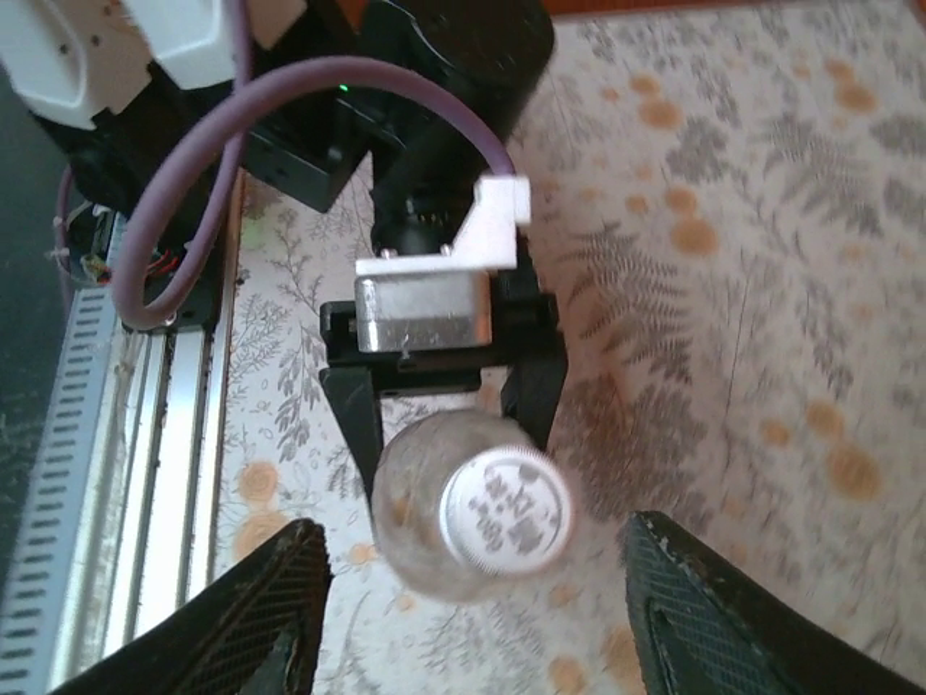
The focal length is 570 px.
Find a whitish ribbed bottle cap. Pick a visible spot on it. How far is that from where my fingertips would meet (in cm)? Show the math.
Where the fingertips would meet: at (476, 541), depth ≈ 9.6 cm
Whitish ribbed bottle cap: at (507, 517), depth ≈ 12.5 cm
Forward = object depth - fingertip depth = 12.5 - 9.6 = 2.9 cm
Right of the fingertips ≈ 0.7 cm
Down from the fingertips ≈ 0.5 cm
Distance = sqrt(forward^2 + right^2 + down^2) = sqrt(2.9^2 + 0.7^2 + 0.5^2) = 3.0 cm
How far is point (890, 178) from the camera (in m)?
0.503
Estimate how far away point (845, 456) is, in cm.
39.2
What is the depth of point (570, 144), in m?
0.525
